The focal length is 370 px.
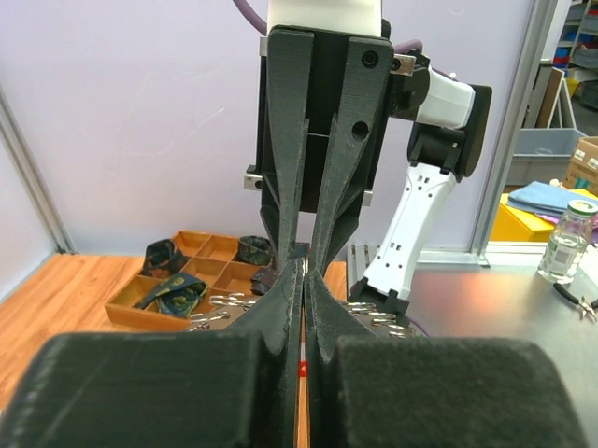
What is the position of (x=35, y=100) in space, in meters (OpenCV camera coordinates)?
(-0.556, -0.263, 0.745)

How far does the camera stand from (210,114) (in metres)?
0.735

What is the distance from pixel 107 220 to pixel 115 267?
5.13 inches

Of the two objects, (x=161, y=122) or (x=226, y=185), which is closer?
(x=161, y=122)

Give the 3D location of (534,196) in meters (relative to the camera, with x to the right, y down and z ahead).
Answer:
(0.785, -0.105, 1.232)

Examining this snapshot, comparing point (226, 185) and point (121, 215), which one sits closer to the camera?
point (226, 185)

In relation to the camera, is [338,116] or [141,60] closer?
[338,116]

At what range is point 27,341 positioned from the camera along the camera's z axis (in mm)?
656

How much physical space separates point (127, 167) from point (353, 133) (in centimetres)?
76.8

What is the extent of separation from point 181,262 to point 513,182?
1.955m

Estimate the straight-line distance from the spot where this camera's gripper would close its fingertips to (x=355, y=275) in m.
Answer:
0.654

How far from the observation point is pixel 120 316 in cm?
66.9

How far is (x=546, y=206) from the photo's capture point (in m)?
1.176

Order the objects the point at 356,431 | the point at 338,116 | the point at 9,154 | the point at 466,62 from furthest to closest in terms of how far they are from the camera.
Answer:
1. the point at 9,154
2. the point at 466,62
3. the point at 338,116
4. the point at 356,431

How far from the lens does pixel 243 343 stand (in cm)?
3.6

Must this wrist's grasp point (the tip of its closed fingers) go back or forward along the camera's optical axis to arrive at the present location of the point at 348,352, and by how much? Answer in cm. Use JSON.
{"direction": "back", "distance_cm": 11.5}

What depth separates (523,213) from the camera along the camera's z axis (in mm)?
1188

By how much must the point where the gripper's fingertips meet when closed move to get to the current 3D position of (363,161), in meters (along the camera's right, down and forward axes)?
(0.032, -0.054, 0.049)

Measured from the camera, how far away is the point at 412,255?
520mm

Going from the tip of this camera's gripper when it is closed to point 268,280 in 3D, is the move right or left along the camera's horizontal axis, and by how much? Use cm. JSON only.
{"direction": "left", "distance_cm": 6.4}

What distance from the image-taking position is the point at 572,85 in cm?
377.3

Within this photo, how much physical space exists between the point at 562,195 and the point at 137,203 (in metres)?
1.328

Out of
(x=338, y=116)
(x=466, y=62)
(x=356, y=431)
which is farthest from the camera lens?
(x=466, y=62)

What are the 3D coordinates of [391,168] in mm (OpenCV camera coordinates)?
(186, -125, 777)

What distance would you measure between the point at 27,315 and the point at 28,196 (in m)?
0.293

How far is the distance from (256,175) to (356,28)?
3.85 inches

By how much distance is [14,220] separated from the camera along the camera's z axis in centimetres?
80.1
